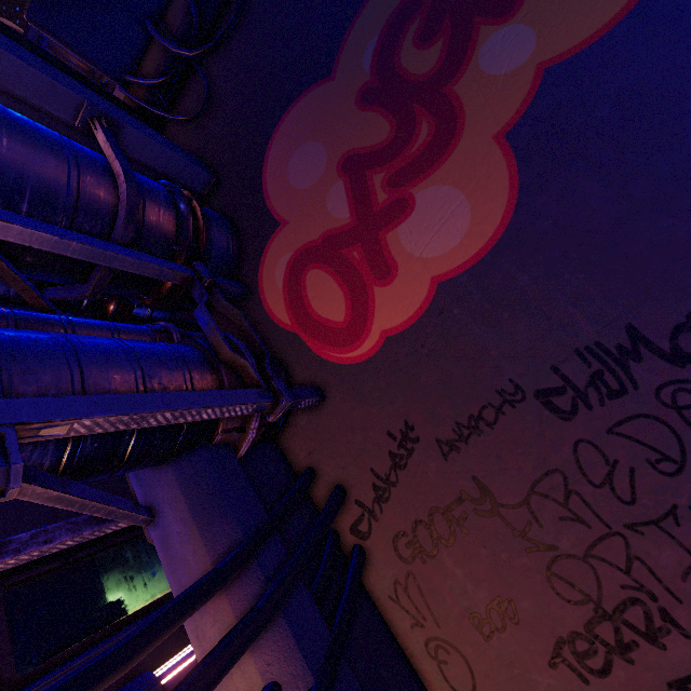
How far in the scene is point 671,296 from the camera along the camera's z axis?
3000 millimetres

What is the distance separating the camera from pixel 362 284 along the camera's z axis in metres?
4.54

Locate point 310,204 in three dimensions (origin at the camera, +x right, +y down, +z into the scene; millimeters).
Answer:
(-516, -2071, 5078)

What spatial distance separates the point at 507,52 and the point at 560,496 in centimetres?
473

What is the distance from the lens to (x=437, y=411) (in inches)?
154

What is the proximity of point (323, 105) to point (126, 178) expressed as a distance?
9.67 feet

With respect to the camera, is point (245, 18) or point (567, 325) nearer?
point (567, 325)

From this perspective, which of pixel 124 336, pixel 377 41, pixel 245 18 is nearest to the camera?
pixel 124 336

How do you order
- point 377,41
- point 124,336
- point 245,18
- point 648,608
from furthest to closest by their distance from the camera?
1. point 245,18
2. point 377,41
3. point 124,336
4. point 648,608

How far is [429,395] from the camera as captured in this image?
3.98m

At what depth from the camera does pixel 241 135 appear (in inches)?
235

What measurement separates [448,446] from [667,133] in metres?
3.57

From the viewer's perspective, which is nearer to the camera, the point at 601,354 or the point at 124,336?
the point at 601,354

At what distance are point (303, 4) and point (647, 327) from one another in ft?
21.8

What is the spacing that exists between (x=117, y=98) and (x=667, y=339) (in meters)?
8.52

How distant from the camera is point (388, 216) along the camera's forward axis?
174 inches

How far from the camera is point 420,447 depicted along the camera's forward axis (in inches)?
157

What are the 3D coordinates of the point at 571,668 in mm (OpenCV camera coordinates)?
(2054, 2936, 3137)

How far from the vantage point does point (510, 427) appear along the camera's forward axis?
11.6 feet

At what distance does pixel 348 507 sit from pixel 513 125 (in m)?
4.84

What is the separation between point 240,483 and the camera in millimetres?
3738

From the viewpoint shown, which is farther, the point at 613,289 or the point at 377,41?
the point at 377,41

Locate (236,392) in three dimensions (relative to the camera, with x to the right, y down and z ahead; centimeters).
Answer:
(-109, 47, 346)
